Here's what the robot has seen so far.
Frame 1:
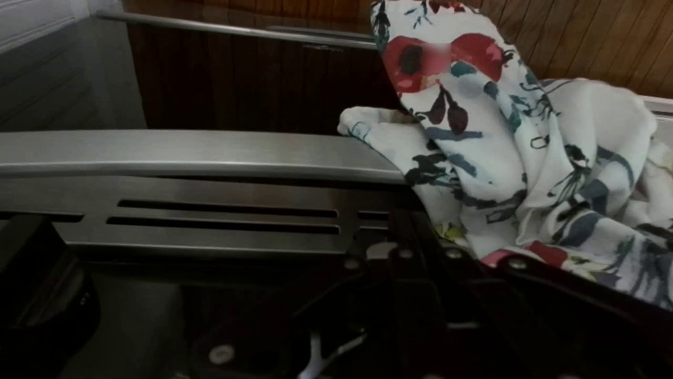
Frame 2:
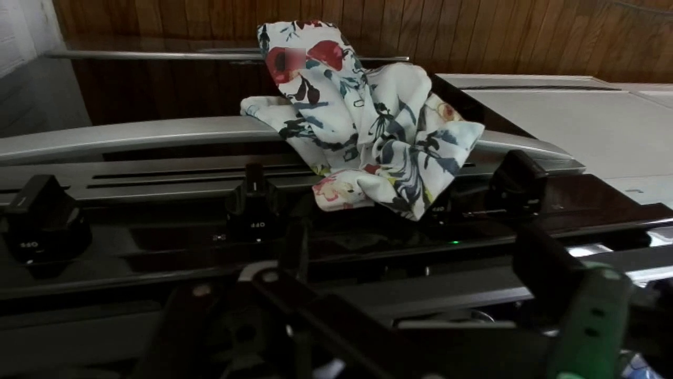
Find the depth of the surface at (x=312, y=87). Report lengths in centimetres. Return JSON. {"estimate_cm": 38.6}
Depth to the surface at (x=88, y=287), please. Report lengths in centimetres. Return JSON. {"estimate_cm": 24.6}
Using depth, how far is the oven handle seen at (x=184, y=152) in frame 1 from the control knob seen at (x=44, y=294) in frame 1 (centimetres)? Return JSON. {"estimate_cm": 9.2}
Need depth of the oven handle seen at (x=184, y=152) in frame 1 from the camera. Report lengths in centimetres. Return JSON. {"estimate_cm": 21.5}
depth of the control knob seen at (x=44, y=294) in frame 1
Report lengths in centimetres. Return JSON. {"estimate_cm": 16.4}
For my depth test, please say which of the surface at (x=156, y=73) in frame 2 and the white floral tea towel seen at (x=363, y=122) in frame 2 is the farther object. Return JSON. {"estimate": "surface at (x=156, y=73) in frame 2"}
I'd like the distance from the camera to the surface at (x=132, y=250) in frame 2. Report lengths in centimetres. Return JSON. {"estimate_cm": 29.7}
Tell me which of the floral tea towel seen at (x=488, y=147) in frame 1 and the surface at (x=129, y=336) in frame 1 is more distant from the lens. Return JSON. {"estimate": "floral tea towel seen at (x=488, y=147) in frame 1"}
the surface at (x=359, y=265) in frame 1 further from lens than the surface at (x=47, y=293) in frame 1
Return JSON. {"estimate": false}
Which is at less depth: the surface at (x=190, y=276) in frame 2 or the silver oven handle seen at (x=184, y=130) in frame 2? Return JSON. {"estimate": "surface at (x=190, y=276) in frame 2"}
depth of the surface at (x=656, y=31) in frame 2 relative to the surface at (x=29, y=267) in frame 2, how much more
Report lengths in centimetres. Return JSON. {"estimate_cm": 98.6}
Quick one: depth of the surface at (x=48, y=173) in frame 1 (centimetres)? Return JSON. {"estimate_cm": 20.9}
